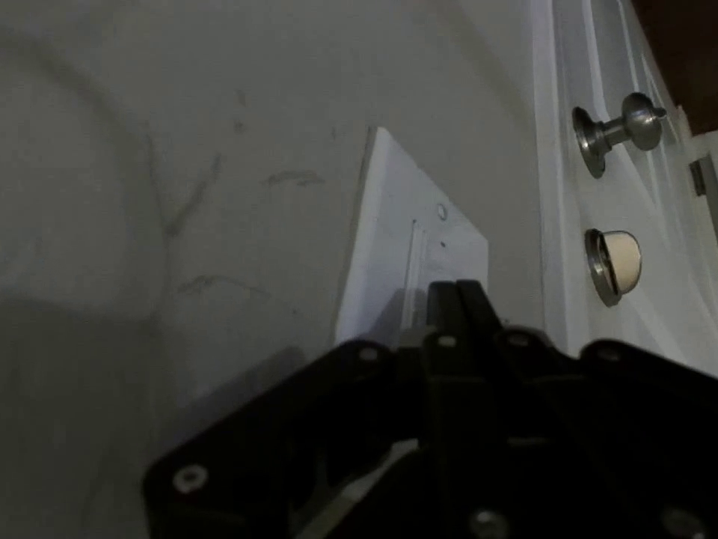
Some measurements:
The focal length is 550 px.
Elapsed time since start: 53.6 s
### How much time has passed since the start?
53.6 seconds have passed since the start.

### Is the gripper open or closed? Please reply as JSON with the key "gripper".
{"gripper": "closed"}

### Pixel (371, 156) and the lock located at (622, 262): which is further from the camera? Use a full sentence.
Between pixel (371, 156) and the lock located at (622, 262), the more distant from the lens is the lock located at (622, 262).

### Judging by depth only, is pixel (493, 133) nearer to the viewer than pixel (6, 86)?
no

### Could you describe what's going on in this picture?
A black gripper is reaching toward a white plate, which looks like a light switch, on a scuffed, dimly lit wall. To the right is a white door with round metal hardware.

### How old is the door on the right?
Can't tell its age from the photo.

### How far is the knob located at (640, 123) from me, looking through this camera? Use a full sentence.
The depth of the knob located at (640, 123) is 48.5 cm.

